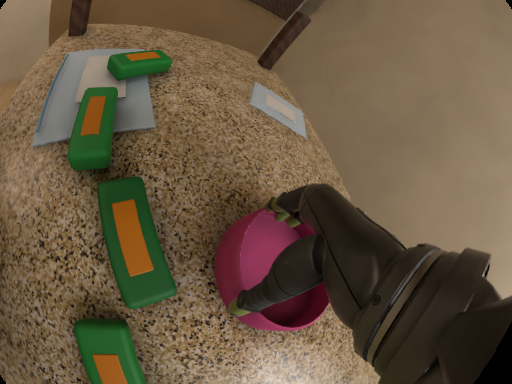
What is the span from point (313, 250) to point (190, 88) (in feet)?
1.236

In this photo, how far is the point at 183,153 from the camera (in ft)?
0.844

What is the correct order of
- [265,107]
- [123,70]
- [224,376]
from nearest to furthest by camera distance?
1. [224,376]
2. [123,70]
3. [265,107]

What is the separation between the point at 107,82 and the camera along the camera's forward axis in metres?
0.214

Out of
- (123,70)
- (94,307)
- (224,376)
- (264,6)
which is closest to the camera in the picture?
(94,307)

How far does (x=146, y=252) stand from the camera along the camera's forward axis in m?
0.146

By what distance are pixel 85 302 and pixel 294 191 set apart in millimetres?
236

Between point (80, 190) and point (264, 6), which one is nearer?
point (80, 190)

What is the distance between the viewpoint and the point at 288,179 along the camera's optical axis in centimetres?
36.0

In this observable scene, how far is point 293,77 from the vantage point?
130.4cm

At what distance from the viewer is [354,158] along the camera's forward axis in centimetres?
102.6

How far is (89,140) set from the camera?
0.147 metres

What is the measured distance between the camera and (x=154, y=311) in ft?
0.487

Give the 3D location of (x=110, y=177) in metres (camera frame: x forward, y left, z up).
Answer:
(0.182, 0.176, 0.018)

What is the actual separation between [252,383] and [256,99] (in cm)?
54.9

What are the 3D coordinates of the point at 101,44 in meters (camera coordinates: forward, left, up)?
(0.246, 0.373, 0.356)

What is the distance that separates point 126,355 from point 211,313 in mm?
108

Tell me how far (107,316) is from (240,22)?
1638 mm

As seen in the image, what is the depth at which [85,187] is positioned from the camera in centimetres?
15.8

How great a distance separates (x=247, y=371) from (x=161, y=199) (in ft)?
0.790

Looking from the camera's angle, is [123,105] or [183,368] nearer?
[183,368]

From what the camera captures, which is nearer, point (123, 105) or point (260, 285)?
point (260, 285)

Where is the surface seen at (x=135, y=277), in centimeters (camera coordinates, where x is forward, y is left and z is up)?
(13.1, 10.6, -7.5)
